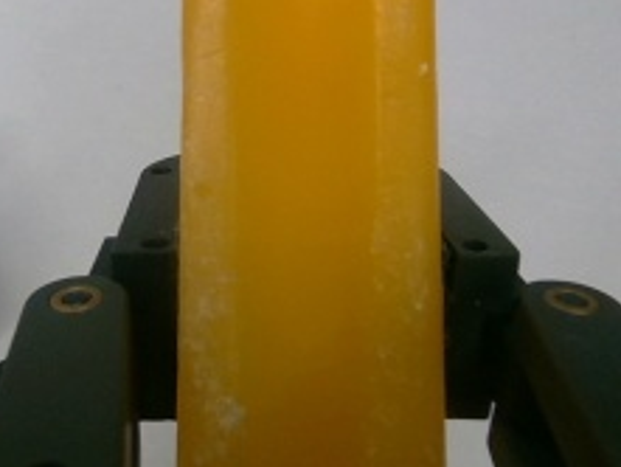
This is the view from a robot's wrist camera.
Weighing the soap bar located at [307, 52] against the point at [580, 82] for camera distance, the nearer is the soap bar located at [307, 52].
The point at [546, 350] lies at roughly 7 centimeters from the camera.
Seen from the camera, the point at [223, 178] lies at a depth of 7 centimeters.
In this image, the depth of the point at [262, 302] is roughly 7 centimeters.
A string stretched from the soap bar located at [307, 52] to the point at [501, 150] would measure 19 centimeters.
